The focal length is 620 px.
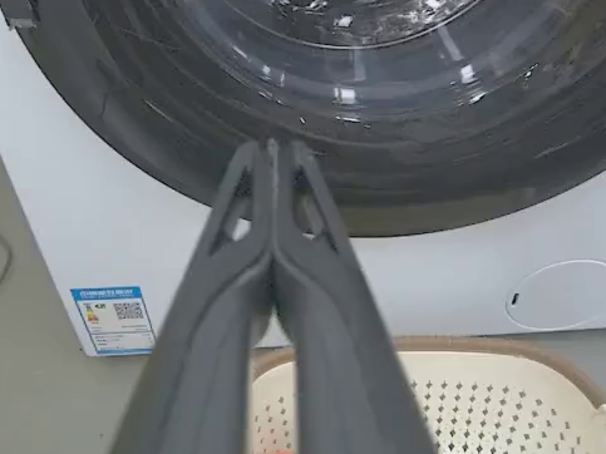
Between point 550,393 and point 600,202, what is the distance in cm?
16.7

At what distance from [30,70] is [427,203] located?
1.027 feet

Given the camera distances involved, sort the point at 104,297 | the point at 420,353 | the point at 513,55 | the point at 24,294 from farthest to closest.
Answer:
the point at 24,294
the point at 104,297
the point at 420,353
the point at 513,55

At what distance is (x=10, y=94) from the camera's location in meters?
0.445

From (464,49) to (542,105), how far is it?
0.072 m

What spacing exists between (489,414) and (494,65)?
1.007ft

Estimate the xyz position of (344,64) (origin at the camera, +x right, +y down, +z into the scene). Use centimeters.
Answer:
(3.2, -12.8, 47.4)

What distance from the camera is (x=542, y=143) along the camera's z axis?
1.491ft

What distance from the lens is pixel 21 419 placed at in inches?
26.86

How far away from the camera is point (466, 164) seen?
1.531 ft

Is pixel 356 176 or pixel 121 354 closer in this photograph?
pixel 356 176

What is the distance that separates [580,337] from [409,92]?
395 mm

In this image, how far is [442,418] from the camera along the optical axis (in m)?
0.585

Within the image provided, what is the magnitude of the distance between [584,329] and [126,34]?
591 millimetres

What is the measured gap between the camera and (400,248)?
0.576 meters

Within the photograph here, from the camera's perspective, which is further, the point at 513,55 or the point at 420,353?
the point at 420,353

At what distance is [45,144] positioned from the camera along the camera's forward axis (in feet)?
1.574

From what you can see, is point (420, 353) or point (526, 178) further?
point (420, 353)

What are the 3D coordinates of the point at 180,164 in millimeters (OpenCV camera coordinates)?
(-93, -47, 457)

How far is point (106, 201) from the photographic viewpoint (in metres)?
0.525

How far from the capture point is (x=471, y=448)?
602 millimetres

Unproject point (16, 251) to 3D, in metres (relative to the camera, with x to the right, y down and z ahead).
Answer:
(-0.396, 0.033, 0.852)

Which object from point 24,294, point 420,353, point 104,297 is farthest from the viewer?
point 24,294
